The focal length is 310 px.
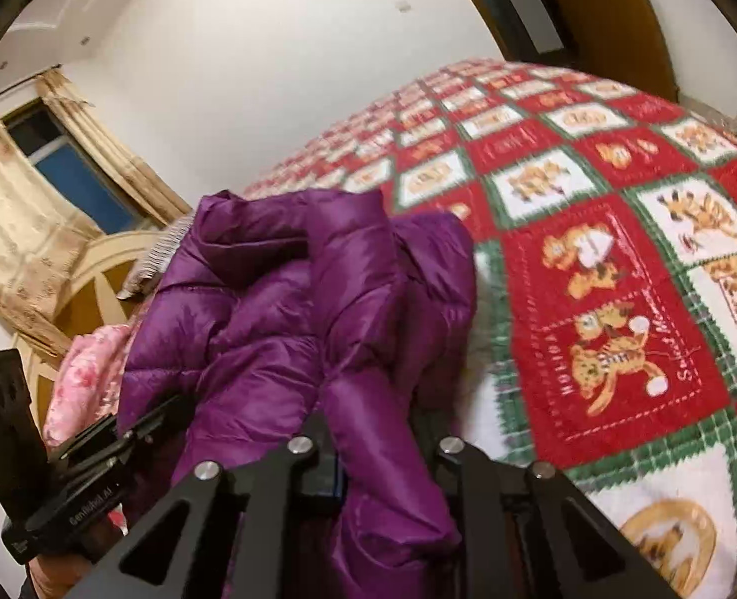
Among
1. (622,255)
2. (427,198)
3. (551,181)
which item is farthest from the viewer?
(427,198)

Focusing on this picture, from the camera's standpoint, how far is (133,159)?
4.667 feet

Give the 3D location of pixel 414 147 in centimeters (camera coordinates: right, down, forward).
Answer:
(6.4, -21.4, 39.4)

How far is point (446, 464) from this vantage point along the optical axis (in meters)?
0.070

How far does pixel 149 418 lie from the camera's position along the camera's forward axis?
0.128 metres

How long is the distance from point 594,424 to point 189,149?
103.09 inches

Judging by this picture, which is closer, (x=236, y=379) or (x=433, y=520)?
(x=433, y=520)

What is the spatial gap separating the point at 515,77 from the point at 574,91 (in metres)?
0.197

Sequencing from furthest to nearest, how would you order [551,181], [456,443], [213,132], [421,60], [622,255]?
[213,132]
[421,60]
[551,181]
[622,255]
[456,443]

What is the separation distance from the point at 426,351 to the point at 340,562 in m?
0.077

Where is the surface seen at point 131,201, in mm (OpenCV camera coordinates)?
(-1576, -669, 1515)

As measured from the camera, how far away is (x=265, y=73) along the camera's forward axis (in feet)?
5.117

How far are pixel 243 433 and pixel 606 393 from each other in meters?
0.151

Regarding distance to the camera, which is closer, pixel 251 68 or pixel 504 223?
pixel 504 223

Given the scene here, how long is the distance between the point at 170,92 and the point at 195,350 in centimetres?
249.7

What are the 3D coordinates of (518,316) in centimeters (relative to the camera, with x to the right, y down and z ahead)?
(7.6, 0.8, 14.3)

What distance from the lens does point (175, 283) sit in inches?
6.94

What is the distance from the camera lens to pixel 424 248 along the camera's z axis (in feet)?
0.486

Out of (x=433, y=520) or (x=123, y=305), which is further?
(x=123, y=305)

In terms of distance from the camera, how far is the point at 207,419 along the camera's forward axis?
0.397 feet

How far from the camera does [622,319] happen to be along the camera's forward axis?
104 millimetres

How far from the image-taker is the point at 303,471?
6.9 centimetres

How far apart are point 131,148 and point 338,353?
250.9 centimetres
